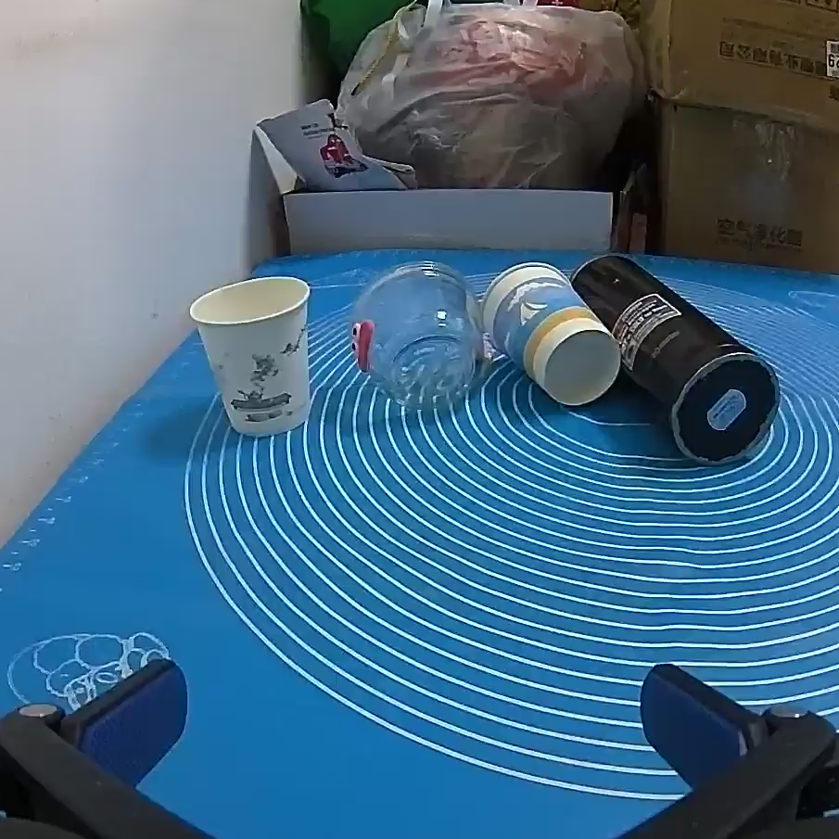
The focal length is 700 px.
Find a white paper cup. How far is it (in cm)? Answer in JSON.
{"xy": [253, 326], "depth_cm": 35.9}
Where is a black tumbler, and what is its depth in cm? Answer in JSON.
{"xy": [717, 389], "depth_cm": 33.6}
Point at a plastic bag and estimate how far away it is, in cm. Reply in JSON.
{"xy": [463, 92], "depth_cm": 68.2}
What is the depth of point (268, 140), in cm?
71.1
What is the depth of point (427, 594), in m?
0.293
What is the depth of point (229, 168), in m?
0.628
